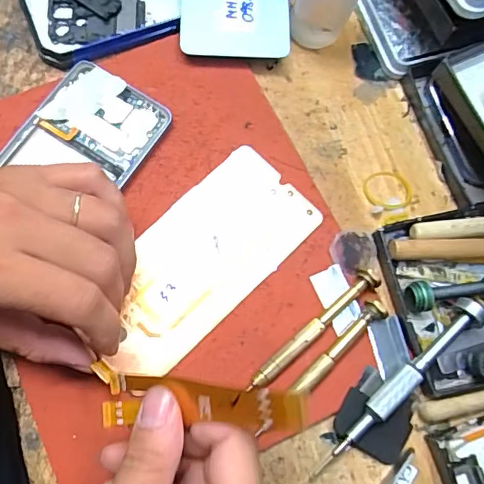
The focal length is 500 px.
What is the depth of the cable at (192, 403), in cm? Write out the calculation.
Edge pixels: (102, 403), (304, 413)
Actual size parallel to the image plane: about 8.6 cm
Size in pixels = sqrt((304 - 102)^2 + (413 - 403)^2) = 202 px
Depth = focal length * actual size / size in pixels = 500 * 8.6 / 202 = 21.3 cm
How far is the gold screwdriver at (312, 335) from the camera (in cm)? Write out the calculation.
Edge pixels: (246, 388), (373, 274)
Actual size parallel to the image plane: about 9.5 cm
Size in pixels = sqrt((373 - 246)^2 + (388 - 274)^2) = 171 px
Depth = focal length * actual size / size in pixels = 500 * 9.5 / 171 = 27.8 cm
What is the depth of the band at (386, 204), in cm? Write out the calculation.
Edge pixels: (362, 190), (412, 190)
Actual size parallel to the image plane: about 3.0 cm
Size in pixels = 412 - 362 = 50 px
Depth = focal length * actual size / size in pixels = 500 * 3.0 / 50 = 30.0 cm
